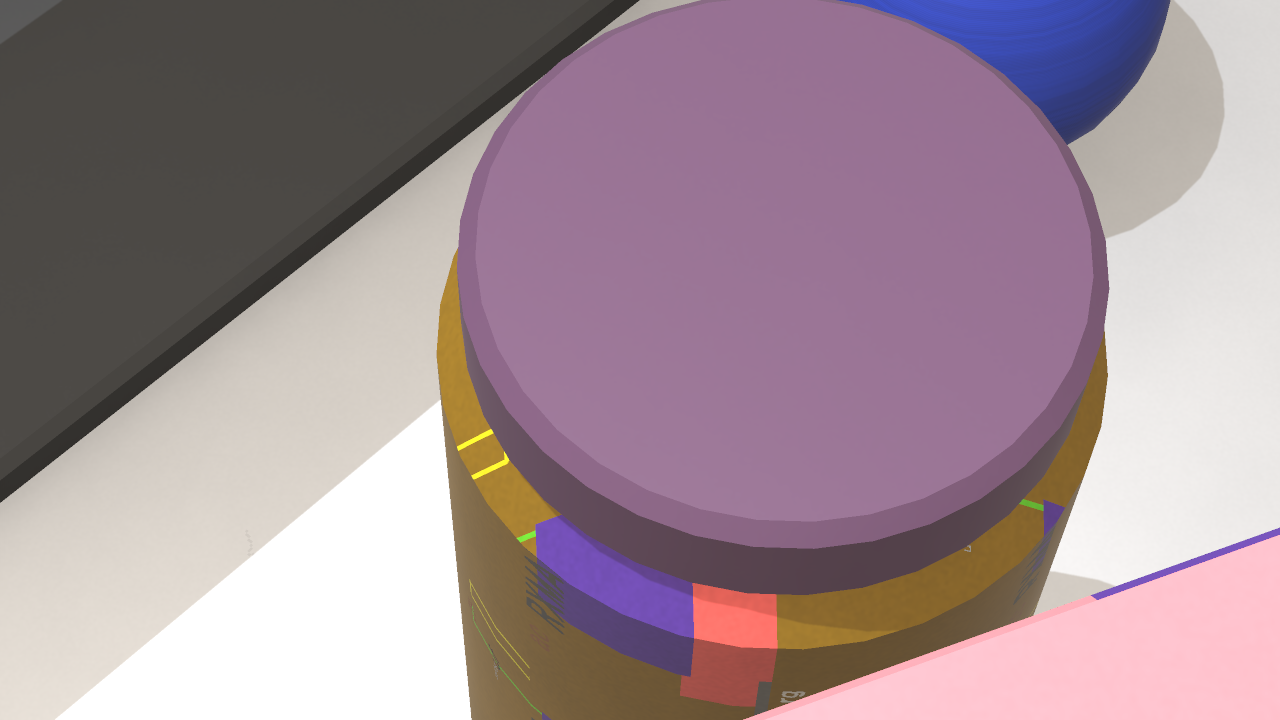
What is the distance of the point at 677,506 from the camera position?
26.0cm

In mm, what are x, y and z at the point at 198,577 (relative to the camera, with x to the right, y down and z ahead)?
(-70, 35, 419)

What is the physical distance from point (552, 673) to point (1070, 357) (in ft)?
0.24

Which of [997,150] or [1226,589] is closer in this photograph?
[1226,589]

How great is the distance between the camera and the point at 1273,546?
18.7 cm

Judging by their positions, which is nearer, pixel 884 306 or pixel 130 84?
pixel 884 306

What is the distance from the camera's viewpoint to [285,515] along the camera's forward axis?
0.42 m

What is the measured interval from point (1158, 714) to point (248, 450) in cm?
26.9

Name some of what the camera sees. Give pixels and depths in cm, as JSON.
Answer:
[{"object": "jar", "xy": [761, 363], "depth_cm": 26.8}]

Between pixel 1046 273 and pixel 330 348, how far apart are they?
19.1cm

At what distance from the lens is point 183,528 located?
0.42 m

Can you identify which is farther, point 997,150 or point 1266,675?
point 997,150

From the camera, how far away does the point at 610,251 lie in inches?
10.80

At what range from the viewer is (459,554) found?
1.041 feet

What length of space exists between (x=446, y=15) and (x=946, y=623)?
213 mm

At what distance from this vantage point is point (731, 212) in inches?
10.91

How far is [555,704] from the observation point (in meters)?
0.31

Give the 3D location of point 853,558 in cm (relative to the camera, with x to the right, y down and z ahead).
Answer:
(2.1, 2.0, 26.4)
